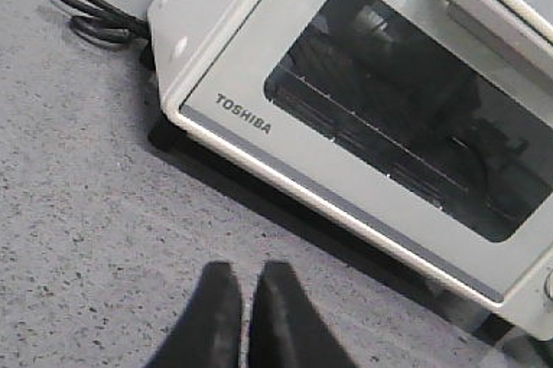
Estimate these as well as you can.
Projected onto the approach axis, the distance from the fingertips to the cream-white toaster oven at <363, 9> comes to 31 cm.
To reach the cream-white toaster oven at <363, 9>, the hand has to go right.
